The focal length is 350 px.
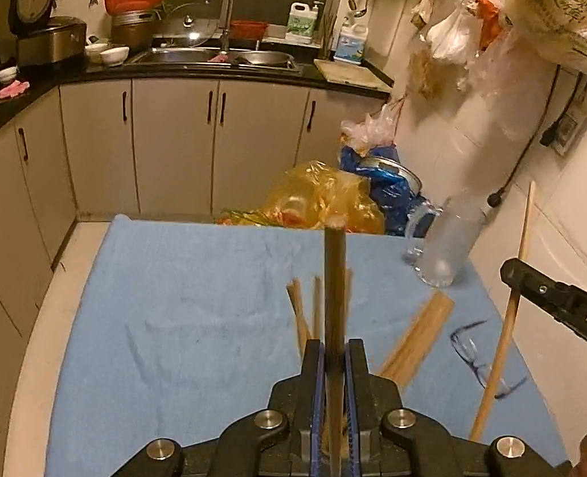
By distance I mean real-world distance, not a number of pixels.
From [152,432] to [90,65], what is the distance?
1.468m

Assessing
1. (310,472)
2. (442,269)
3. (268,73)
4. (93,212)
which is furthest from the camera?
(93,212)

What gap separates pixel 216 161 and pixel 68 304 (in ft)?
2.887

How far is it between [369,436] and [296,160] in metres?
1.509

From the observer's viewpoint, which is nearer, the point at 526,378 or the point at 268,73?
the point at 526,378

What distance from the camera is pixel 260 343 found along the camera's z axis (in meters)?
0.444

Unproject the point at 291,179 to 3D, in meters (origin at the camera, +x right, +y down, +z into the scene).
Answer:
(-0.005, -0.144, 0.851)

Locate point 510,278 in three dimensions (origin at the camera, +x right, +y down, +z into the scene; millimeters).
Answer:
(139, 24, 193)

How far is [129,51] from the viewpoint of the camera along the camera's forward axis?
4.347ft

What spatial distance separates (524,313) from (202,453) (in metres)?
0.767

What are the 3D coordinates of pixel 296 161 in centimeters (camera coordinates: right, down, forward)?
(0.9, -33.9, 153.2)

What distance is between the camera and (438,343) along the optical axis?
486 mm

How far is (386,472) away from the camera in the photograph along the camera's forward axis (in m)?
0.061

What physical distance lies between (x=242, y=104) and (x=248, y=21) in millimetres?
639

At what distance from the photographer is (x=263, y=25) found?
62.72 inches

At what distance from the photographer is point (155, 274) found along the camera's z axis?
501mm

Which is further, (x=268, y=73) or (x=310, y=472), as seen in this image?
(x=268, y=73)

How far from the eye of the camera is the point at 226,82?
1259mm

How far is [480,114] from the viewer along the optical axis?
2.615 ft

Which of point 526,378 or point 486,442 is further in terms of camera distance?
point 526,378

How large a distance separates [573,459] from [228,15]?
205.6cm

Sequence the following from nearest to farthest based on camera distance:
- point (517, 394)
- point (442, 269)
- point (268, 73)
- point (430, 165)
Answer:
point (517, 394) → point (442, 269) → point (430, 165) → point (268, 73)

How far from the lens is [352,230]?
856 mm
